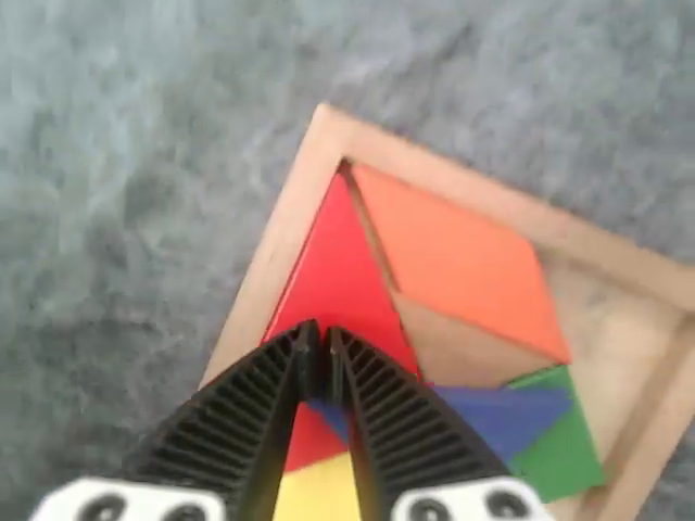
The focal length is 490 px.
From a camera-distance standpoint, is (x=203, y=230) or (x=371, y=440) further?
(x=203, y=230)

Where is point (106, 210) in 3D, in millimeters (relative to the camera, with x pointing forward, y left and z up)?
(133, 63, 12)

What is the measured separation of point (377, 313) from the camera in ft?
0.421

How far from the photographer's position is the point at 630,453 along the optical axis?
0.134m

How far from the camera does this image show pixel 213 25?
0.419 ft

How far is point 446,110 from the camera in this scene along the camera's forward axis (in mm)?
130

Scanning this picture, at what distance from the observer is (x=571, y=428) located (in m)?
0.131

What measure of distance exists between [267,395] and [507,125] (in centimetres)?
9.1

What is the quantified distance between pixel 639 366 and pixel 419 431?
8.4cm

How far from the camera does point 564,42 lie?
0.129 metres

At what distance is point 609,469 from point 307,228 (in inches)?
4.22

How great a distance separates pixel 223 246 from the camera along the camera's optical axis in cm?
13.4

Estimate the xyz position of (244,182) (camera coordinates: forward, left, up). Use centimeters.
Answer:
(13.2, 2.6, 1.9)

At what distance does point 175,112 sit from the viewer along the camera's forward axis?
0.130m

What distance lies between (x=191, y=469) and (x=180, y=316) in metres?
0.062

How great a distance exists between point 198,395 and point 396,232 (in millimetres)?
61

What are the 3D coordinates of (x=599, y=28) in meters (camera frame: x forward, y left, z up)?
(0.128, -0.067, 0.059)

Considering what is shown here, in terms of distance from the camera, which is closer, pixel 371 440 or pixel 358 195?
pixel 371 440

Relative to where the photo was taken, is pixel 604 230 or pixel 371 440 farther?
pixel 604 230

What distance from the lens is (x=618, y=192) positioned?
0.133 metres

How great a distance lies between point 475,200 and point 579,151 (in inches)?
1.31
